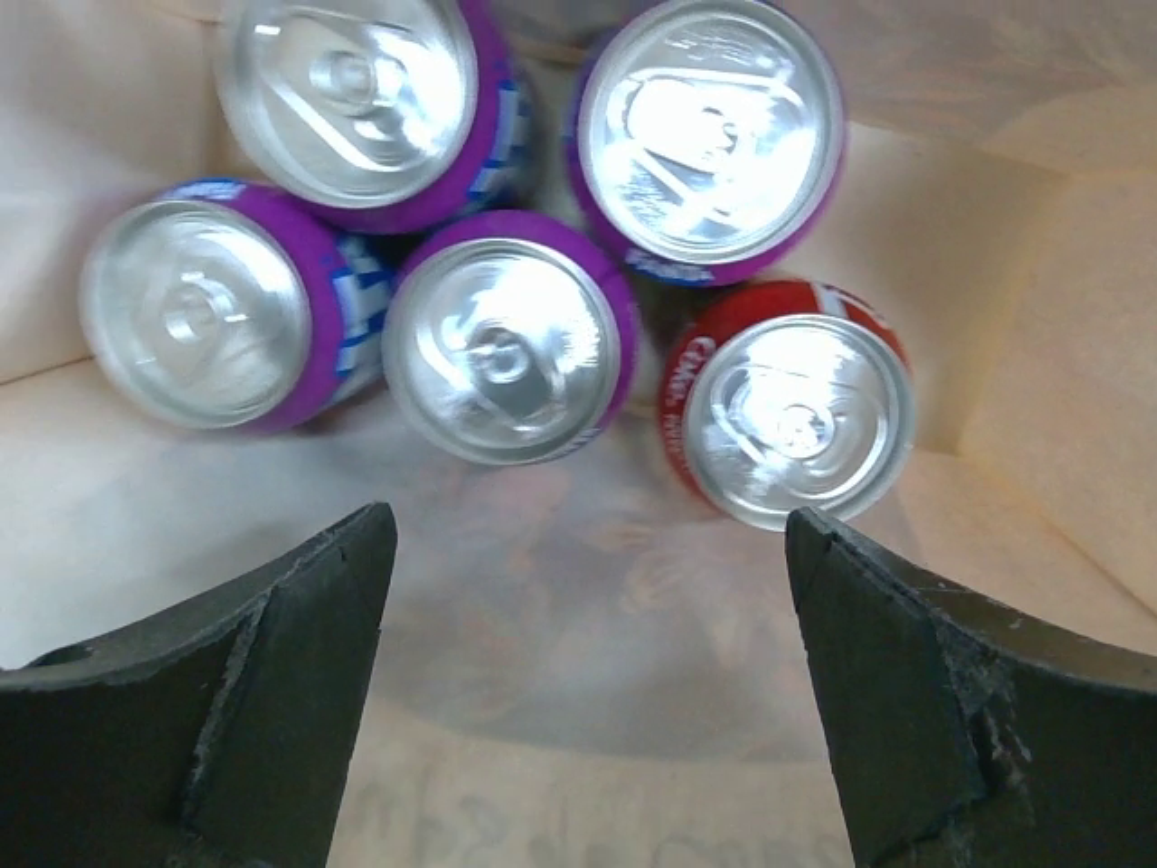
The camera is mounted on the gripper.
Prompt: width of the purple soda can at x=512, y=333?
Response: about 0.059 m

Prompt: Estimate depth: the purple soda can at x=512, y=333.
Response: about 0.165 m

Prompt: I'd like the distance from the camera to the purple Fanta can at x=387, y=109.
Response: about 0.153 m

